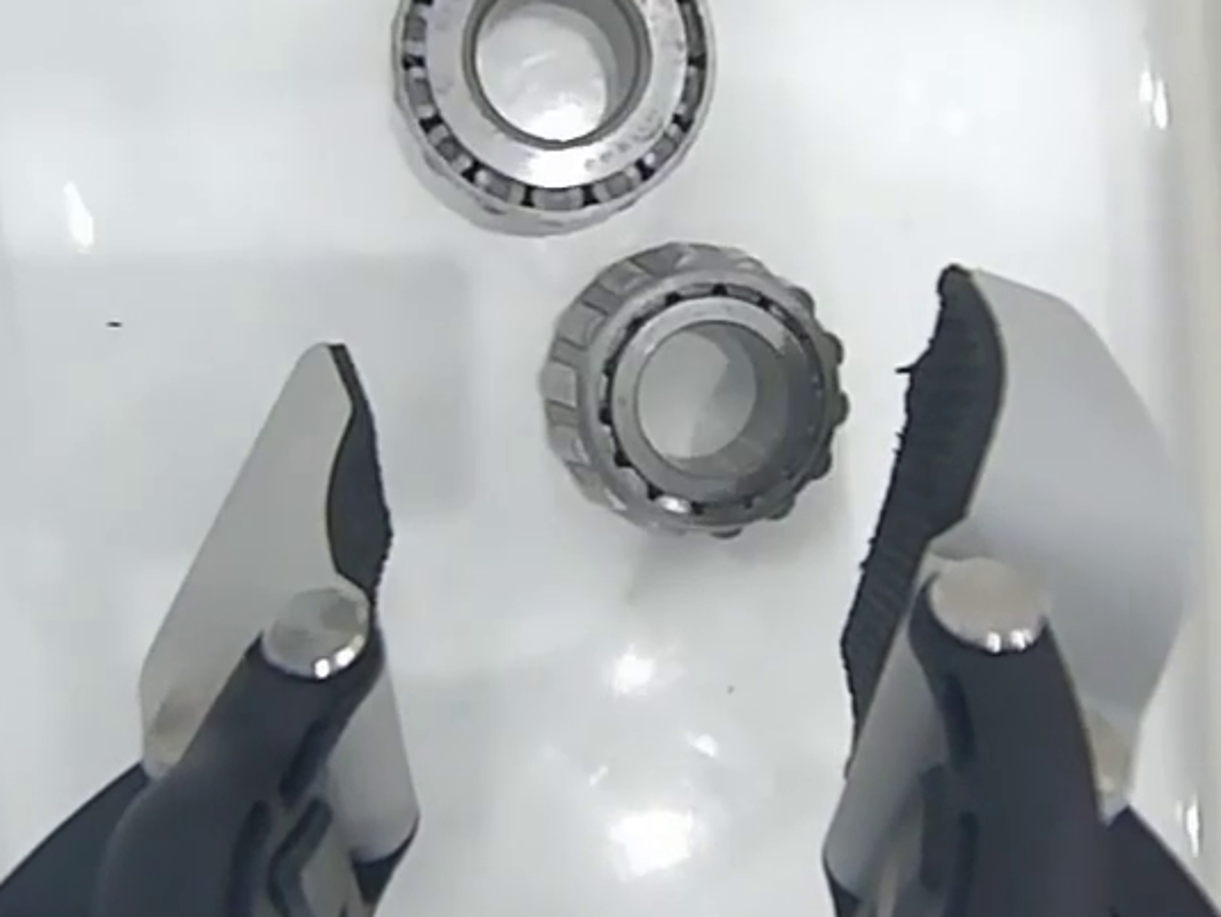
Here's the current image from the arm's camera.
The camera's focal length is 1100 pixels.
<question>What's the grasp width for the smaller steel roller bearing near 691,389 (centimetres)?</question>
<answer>~3.8 centimetres</answer>
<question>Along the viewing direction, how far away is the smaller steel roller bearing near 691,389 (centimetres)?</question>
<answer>~14.5 centimetres</answer>
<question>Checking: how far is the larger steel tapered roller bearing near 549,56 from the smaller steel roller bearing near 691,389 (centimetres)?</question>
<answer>~4.7 centimetres</answer>
